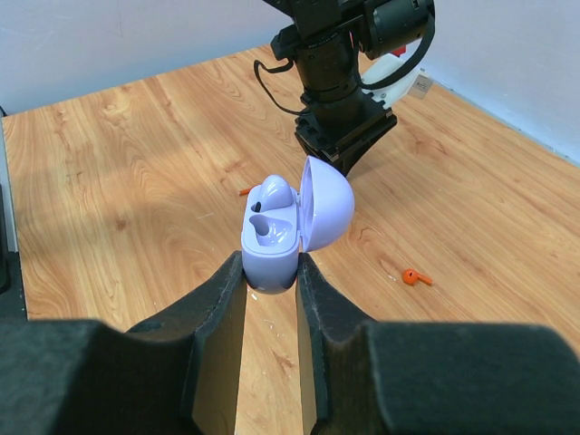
(1) Based on this photo, what's the distance between the surface at (497, 203) and the surface at (215, 416) (cm)? Just the number.
Solution: 48.3
(2) Is the surface at (497, 203) more distant from the camera than 100 cm? Answer yes or no.
Solution: No
(3) Estimate the extra distance from the camera to the surface at (486, 68) compared with the surface at (507, 204). [cm] Just the number.
Solution: 14.0
